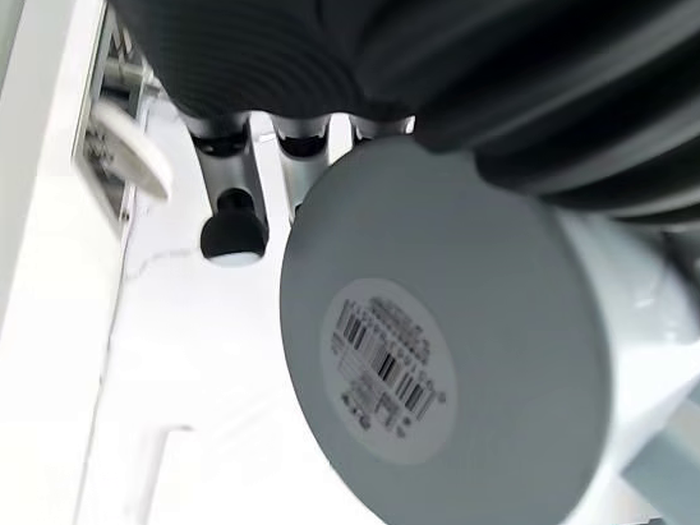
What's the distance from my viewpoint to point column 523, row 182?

Maybe 6.0 centimeters.

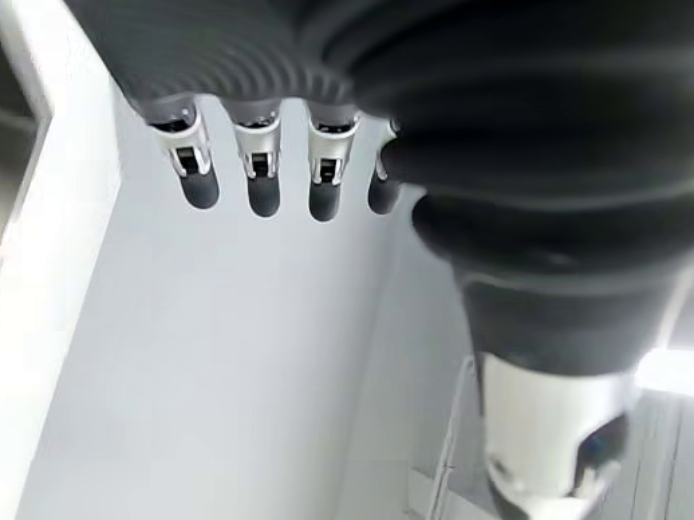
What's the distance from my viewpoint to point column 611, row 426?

Maybe 6.5 centimeters.

